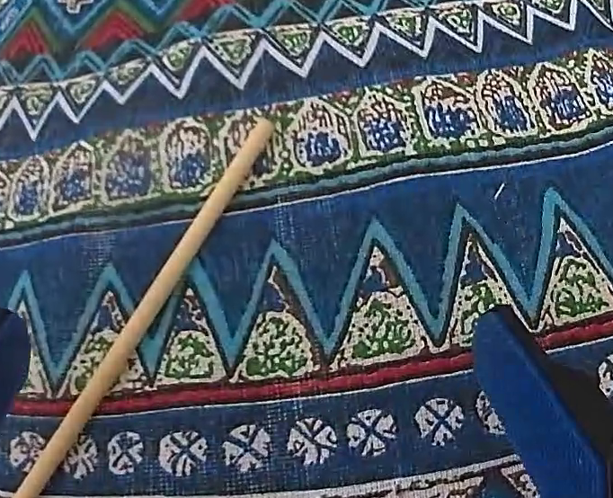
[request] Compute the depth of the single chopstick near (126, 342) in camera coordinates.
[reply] ~13.4 centimeters
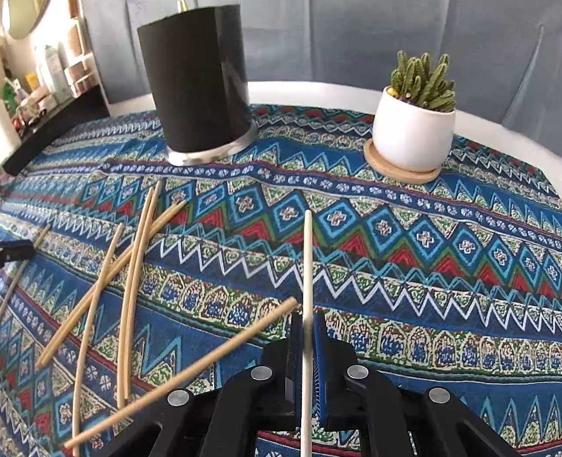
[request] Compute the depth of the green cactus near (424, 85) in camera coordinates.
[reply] ~18.3 centimeters
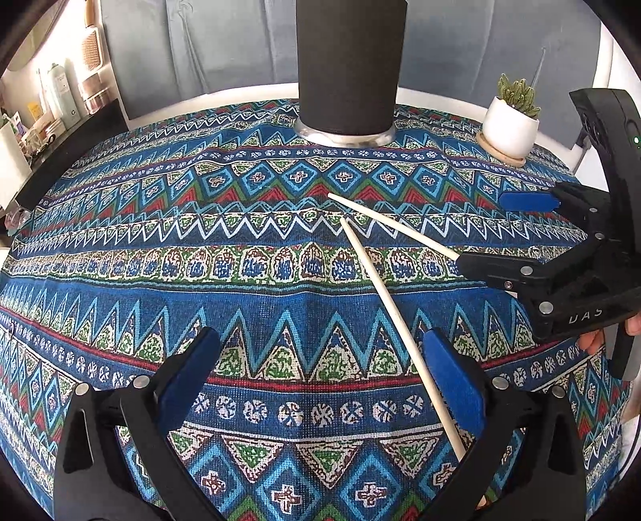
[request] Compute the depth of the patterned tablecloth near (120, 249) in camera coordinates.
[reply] ~14.9 centimeters
